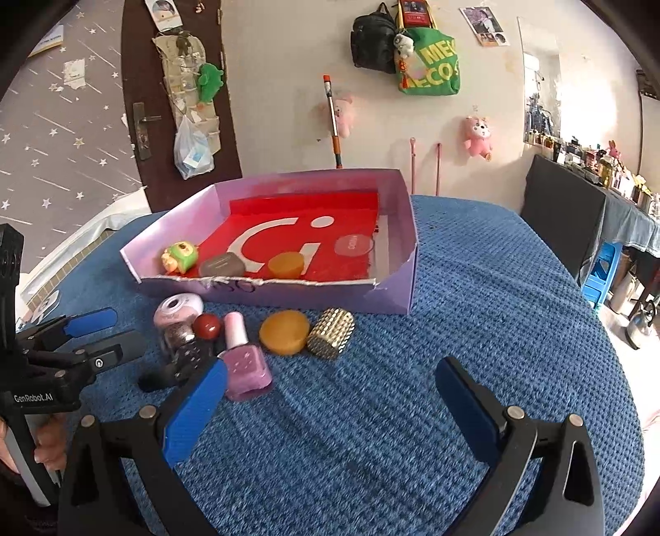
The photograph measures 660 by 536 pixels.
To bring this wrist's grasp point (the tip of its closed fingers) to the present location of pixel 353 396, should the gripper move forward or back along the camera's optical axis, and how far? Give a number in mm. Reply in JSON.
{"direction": "forward", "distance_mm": 23}

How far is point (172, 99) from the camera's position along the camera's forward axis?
724 millimetres

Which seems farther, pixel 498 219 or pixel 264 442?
pixel 498 219

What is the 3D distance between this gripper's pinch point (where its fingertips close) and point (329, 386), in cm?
4.4

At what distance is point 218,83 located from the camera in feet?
2.843

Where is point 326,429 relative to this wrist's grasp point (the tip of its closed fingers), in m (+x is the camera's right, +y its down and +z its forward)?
(-0.004, 0.050, 0.006)

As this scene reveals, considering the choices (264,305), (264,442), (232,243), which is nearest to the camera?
(264,442)

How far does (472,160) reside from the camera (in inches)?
44.70

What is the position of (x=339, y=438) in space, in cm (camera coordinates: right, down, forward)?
(0.5, 8.9, 13.0)

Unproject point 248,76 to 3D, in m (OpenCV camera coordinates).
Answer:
(-0.486, -1.237, 1.044)

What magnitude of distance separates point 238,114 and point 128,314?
1.504 metres

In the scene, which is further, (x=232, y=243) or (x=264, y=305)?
(x=232, y=243)

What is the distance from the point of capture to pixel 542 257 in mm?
250

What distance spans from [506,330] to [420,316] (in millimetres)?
79

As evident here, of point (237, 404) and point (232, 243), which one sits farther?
point (232, 243)

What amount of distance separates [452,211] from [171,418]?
42.9 cm

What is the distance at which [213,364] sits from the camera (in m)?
0.098

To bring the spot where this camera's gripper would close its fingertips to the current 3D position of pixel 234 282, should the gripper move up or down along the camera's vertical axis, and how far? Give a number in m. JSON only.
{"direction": "up", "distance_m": 0.039}

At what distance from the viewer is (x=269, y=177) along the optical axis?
365mm

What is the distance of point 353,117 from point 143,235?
1226mm

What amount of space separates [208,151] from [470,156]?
136.4 centimetres

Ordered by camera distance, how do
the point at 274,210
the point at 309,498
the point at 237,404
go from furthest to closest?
the point at 274,210
the point at 237,404
the point at 309,498

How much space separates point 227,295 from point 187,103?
3.918 ft

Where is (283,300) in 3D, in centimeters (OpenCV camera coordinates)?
(-4.0, 1.2, 21.3)

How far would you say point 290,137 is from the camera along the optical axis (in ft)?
4.218

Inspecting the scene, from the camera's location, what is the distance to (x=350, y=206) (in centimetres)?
36.2

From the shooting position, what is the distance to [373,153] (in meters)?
1.254
